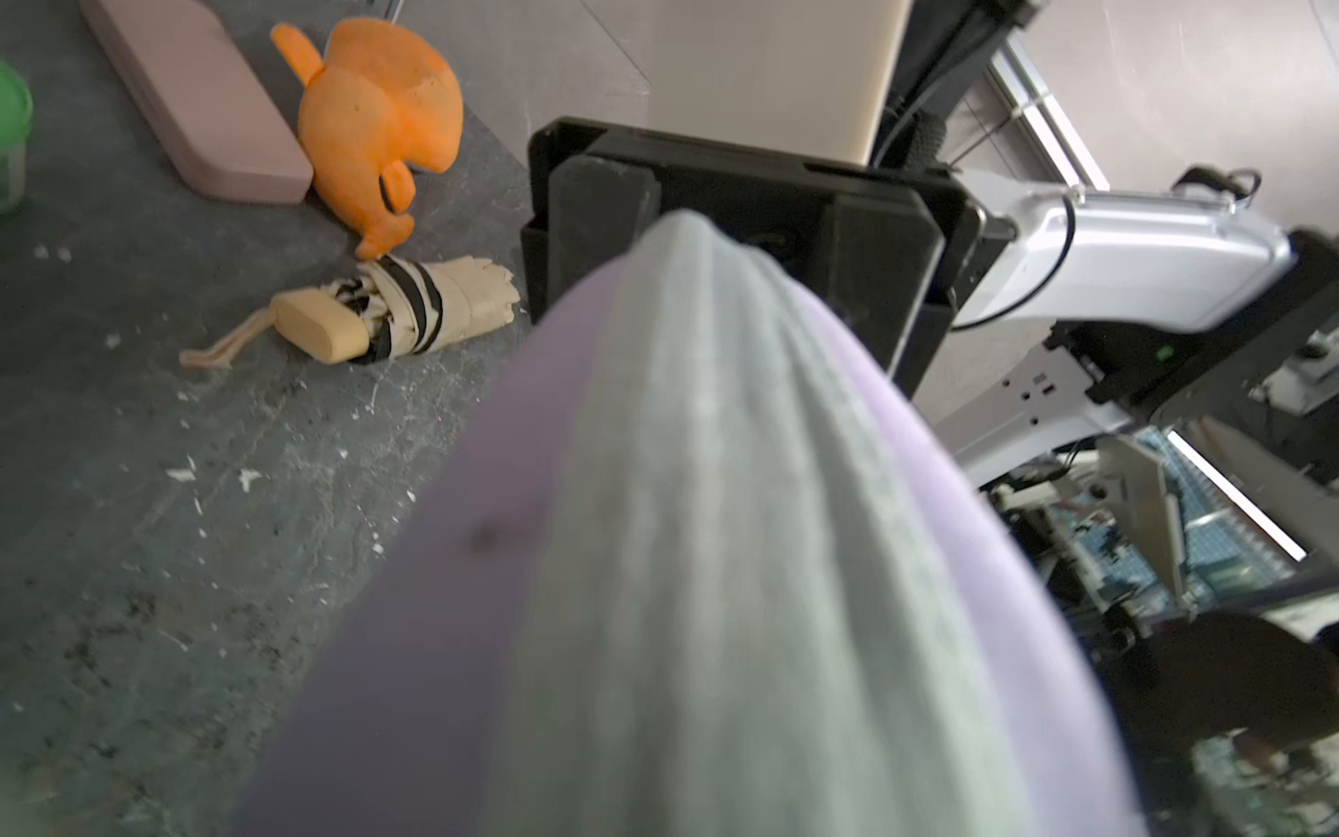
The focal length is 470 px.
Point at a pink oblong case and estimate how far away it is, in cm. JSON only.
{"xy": [195, 102], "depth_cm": 30.5}
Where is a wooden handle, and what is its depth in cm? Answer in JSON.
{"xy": [321, 327], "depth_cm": 27.6}
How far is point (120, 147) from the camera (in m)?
0.29
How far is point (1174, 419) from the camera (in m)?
0.30
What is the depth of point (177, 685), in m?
0.20
